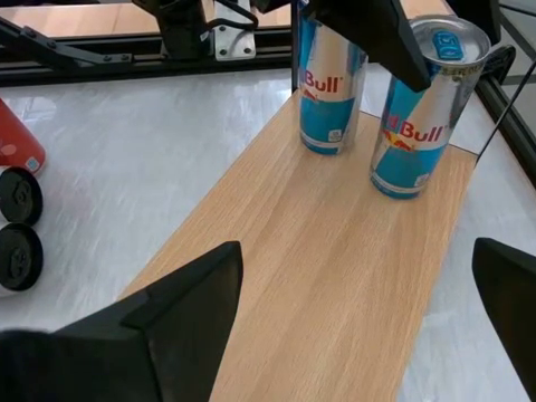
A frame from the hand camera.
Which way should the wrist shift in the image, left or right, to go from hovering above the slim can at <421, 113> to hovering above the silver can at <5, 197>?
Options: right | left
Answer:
left
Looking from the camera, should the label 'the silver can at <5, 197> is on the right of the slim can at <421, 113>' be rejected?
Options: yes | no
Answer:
yes
